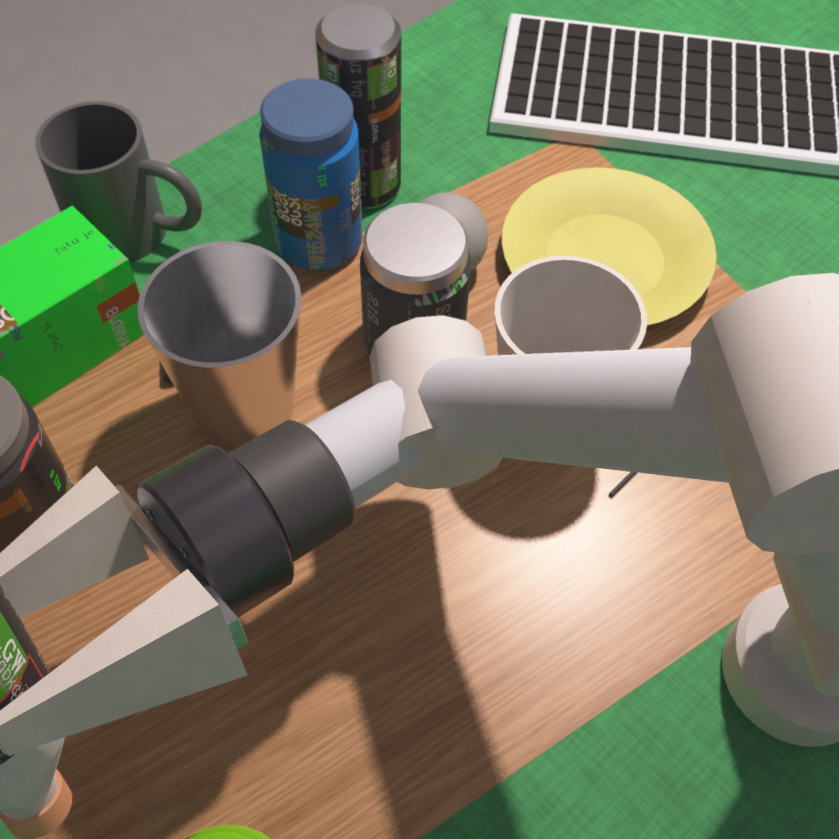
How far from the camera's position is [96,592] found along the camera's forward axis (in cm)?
57.1

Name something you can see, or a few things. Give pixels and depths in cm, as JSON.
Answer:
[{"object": "cup", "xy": [222, 325], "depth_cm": 62.0}]

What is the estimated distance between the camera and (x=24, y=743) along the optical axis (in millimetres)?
399

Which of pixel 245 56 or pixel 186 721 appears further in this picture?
pixel 245 56

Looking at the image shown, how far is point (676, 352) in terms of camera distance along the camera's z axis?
359 millimetres

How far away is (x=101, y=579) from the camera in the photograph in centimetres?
48.4

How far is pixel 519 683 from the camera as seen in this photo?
0.548 metres

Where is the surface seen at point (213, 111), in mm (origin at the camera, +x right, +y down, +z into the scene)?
(-412, -617, 2060)

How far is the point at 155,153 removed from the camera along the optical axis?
1.993 metres

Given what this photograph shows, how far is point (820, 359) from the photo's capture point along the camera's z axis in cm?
29.7

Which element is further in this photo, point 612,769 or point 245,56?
point 245,56

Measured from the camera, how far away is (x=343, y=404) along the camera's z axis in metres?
0.500

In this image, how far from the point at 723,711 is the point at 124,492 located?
32.7 centimetres

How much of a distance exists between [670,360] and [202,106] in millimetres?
1888

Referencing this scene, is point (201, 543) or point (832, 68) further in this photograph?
point (832, 68)

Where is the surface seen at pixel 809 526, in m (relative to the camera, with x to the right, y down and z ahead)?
(0.118, 0.032, 0.311)

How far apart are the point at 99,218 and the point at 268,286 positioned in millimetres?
149

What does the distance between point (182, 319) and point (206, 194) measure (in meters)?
0.176
